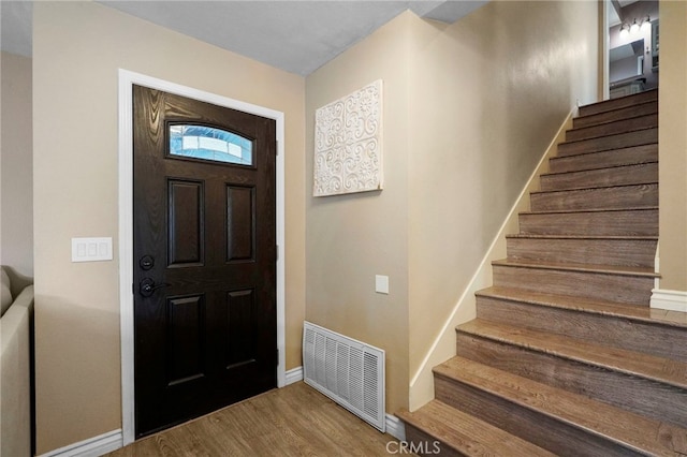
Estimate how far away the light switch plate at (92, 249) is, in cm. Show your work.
Edge pixels: (71, 250), (112, 248)
Real size ≈ 22.6 cm
Size in pixels = √((112 − 71)² + (250 − 248)²) = 41 px
Focal length ≈ 310 px
Depth = focal length × real size ÷ size in pixels = 310 × 22.6 ÷ 41 = 170.9 cm
